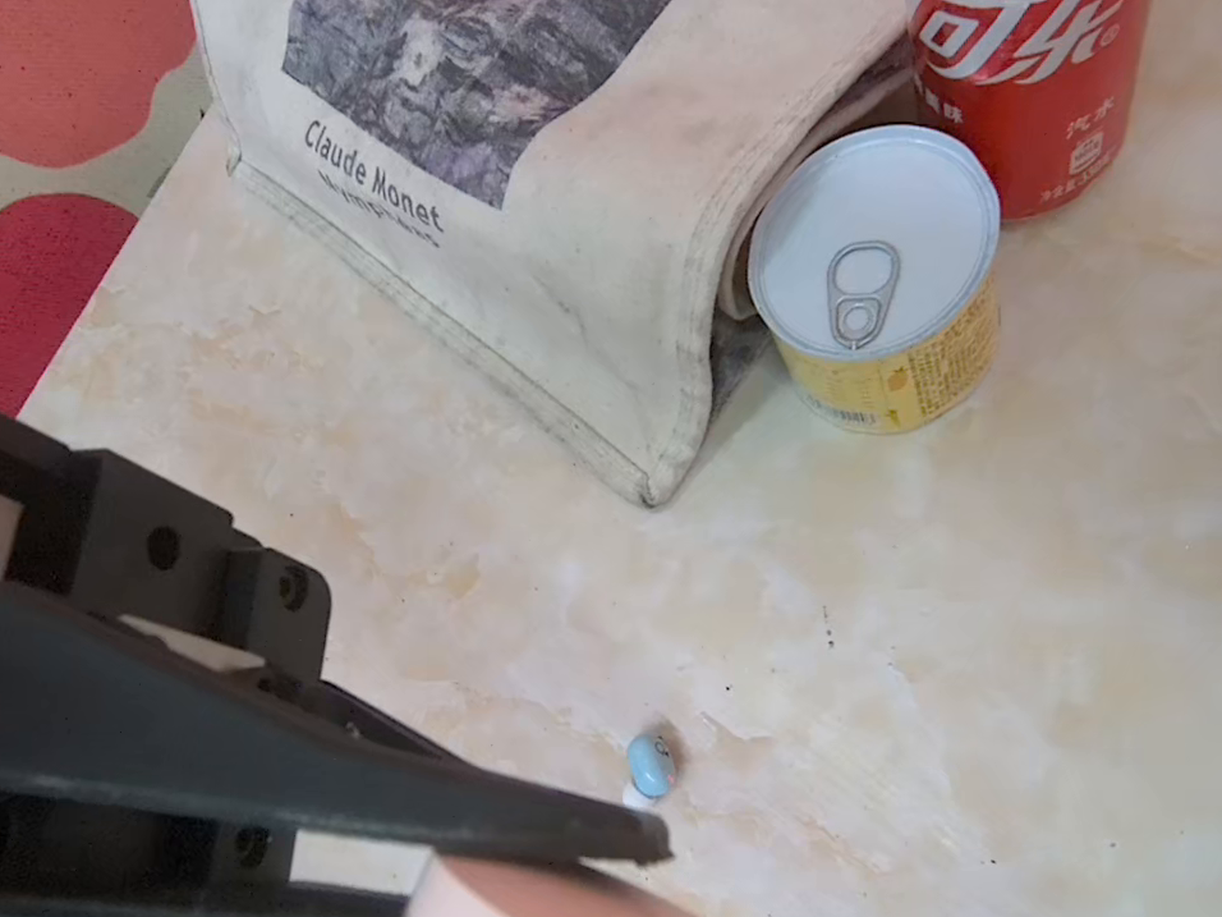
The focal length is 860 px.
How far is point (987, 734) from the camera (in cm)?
27.8
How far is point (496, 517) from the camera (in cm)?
38.4
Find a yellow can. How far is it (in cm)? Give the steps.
Pixel: (876, 242)
Opposite edges: (749, 275), (989, 281)
Span in the image = √((989 - 749)² + (281 - 275)²) = 240 px
Real span ≈ 7.0 cm
Distance from the camera = focal length × real span / span in the image = 860 × 7.0 / 240 = 25.1 cm
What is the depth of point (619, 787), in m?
0.33
